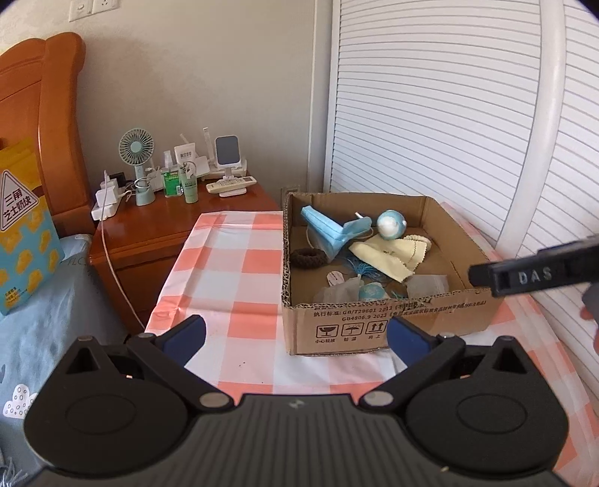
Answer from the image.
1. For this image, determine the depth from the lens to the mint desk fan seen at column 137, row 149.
62.3 centimetres.
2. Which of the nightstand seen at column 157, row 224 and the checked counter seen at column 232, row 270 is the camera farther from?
The nightstand.
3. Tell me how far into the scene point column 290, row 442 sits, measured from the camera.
4.6 centimetres.
